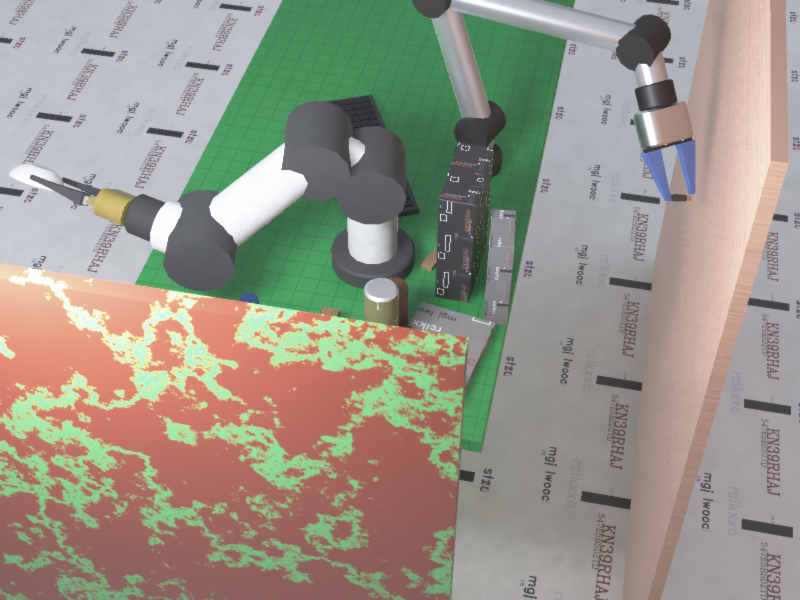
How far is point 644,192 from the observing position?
3.565 metres

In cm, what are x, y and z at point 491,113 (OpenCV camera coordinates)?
(16.5, -33.6, 222.2)

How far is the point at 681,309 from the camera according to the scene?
7.371 ft

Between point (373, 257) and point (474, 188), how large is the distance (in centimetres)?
23.1

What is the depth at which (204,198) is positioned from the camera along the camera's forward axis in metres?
1.919

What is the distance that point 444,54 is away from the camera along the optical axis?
84.63 inches

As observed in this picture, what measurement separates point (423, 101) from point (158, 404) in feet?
4.129

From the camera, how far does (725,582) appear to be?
265.1 centimetres

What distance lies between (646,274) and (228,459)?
213.1cm

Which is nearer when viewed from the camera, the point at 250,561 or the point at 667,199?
the point at 250,561

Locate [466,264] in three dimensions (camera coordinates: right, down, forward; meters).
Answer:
(0.108, -0.057, 1.994)

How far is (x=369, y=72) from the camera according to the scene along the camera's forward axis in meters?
2.522

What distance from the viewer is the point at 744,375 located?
3.070 meters

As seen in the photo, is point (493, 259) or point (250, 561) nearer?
point (250, 561)

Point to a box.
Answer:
[499, 266]

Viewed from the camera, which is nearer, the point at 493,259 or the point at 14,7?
the point at 493,259

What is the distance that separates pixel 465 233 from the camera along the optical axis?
194.8cm

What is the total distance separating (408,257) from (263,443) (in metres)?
0.780
